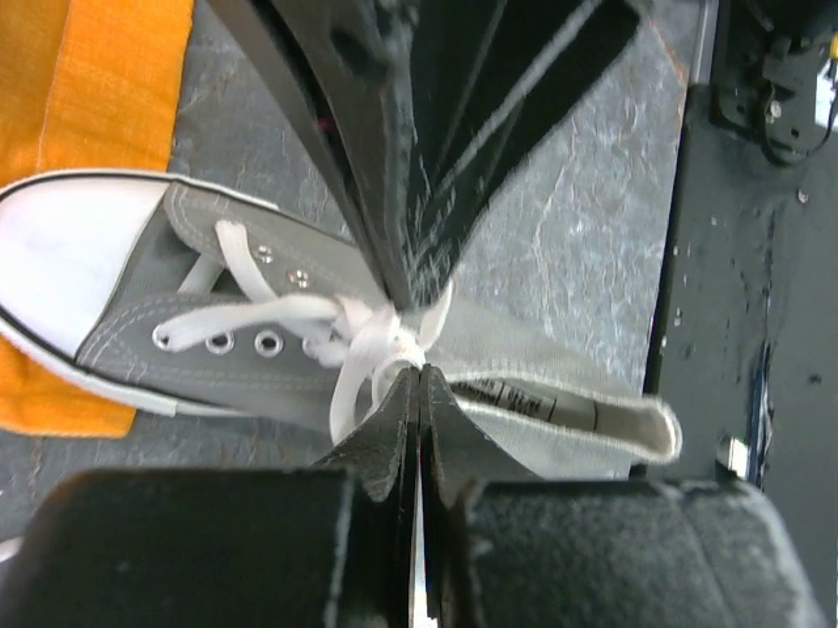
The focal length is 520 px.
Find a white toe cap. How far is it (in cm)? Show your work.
Location: (71, 229)
Endpoints: (17, 321), (92, 175)
Apparent size = sqrt((92 - 17)**2 + (321 - 175)**2) = 164 px
Real size ~ 5.7 cm
Distance from the camera = focal length * real size / apparent size = 520 * 5.7 / 164 = 18.1 cm
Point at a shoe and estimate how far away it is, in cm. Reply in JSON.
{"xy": [170, 293], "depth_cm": 17.0}
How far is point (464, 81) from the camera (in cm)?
8.7
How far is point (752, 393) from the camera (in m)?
0.273
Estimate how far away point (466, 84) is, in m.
0.088
